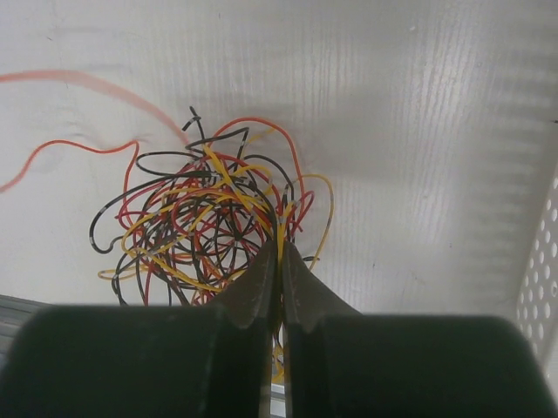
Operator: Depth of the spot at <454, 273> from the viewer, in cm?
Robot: 21
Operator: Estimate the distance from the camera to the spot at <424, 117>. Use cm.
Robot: 18
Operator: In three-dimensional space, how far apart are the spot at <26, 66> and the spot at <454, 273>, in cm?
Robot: 31
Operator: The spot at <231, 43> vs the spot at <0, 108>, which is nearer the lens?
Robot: spot at <231, 43>
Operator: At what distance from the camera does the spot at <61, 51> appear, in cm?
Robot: 22
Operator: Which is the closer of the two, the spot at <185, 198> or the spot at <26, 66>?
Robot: spot at <185, 198>
